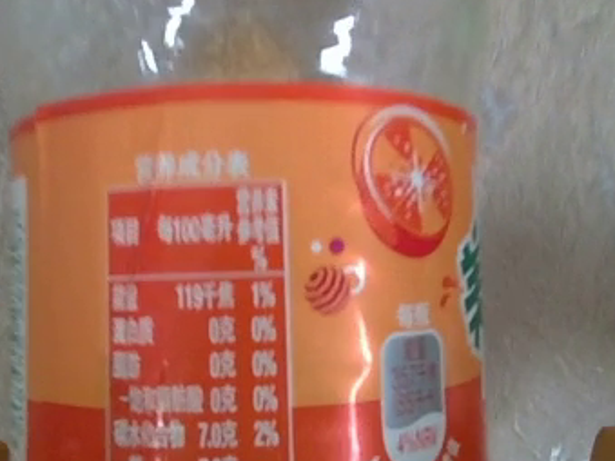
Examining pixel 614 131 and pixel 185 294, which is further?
pixel 614 131

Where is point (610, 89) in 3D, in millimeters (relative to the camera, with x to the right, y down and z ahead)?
(55, -26, 129)

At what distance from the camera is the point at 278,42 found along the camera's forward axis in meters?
0.124

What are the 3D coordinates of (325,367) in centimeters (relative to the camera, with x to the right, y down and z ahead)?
(0.2, 1.2, 6.3)

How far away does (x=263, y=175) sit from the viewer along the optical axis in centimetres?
6.3

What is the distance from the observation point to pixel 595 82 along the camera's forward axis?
0.129 m

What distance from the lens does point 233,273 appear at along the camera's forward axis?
0.062m

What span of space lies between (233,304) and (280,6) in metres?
0.078

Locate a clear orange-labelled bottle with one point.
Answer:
(244, 318)

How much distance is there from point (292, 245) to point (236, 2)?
7.5 cm

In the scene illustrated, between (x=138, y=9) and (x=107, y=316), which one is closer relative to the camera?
(x=107, y=316)

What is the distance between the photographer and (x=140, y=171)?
0.208 ft

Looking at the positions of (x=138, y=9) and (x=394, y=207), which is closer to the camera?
(x=394, y=207)

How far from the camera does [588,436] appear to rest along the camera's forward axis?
126 mm

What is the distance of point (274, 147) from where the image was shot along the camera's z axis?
63 mm

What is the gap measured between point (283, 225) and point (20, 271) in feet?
0.099

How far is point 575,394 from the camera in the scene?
12.6 cm
